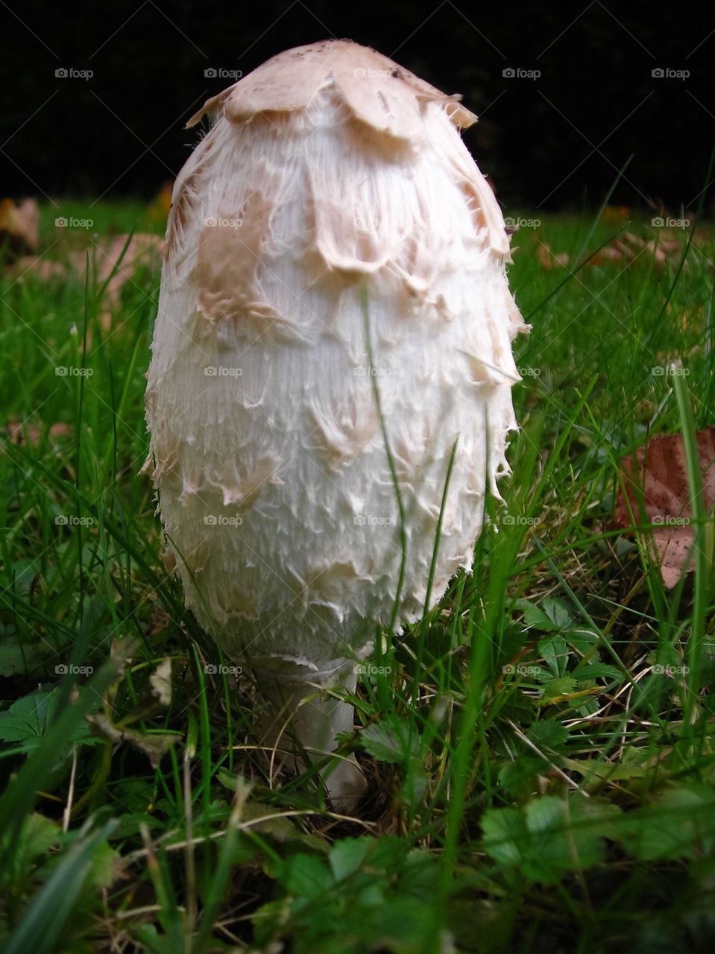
how far the mushroom stem at (313, 726) from the mushroom cap at (309, 370)
Answer in centimetres.
7.4 centimeters
What's the range from the camera to the mushroom cap at (309, 370)? Answer in centimetres.
19.4 centimeters
From the camera's point of view, which is nearer: the mushroom stem or the brown fallen leaf at (101, 264)?
The mushroom stem
Say whether pixel (429, 437) is located less than 10 centimeters from the camera that shot this. Reply YES or NO.
NO
I want to know how far pixel (229, 514) is from the camera. Answer in centimetres.
20.0 centimeters
